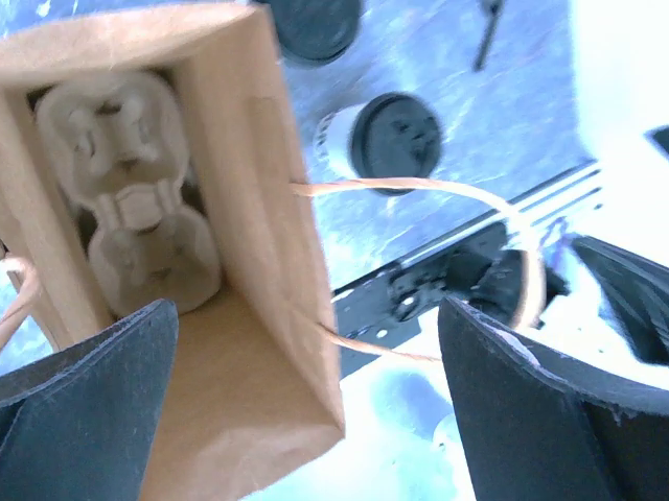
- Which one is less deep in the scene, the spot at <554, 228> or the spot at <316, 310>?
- The nearer one is the spot at <316, 310>.
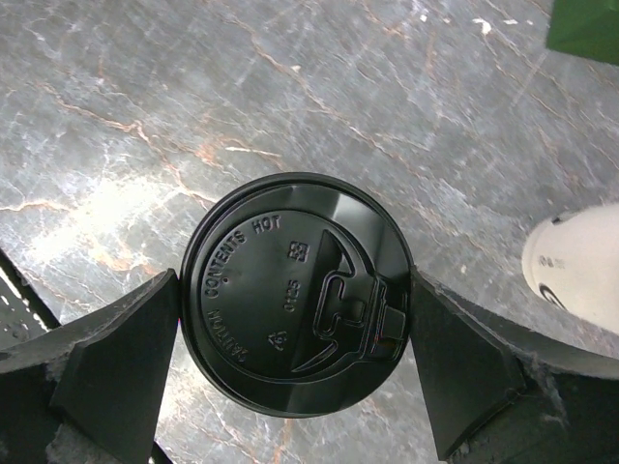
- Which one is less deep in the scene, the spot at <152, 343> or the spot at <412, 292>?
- The nearer one is the spot at <152, 343>.
